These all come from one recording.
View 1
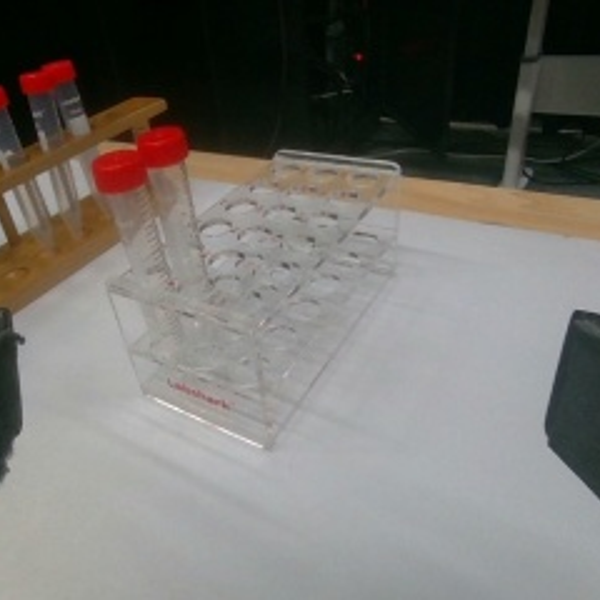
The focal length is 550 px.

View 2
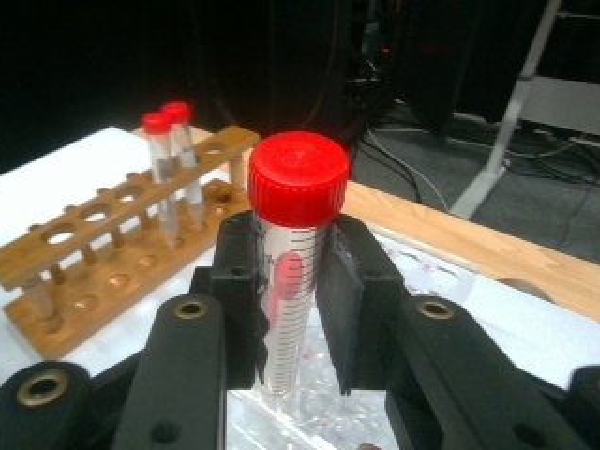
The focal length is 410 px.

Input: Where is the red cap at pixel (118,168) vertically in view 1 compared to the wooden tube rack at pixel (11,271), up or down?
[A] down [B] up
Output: B
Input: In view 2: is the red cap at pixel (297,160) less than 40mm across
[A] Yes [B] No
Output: A
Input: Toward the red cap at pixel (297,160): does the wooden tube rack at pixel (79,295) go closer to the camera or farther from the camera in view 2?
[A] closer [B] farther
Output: A
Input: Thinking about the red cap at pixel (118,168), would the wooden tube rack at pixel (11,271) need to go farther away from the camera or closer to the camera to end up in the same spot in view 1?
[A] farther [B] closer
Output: B
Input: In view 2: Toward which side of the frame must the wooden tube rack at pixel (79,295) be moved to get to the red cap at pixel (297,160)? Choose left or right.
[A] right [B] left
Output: A
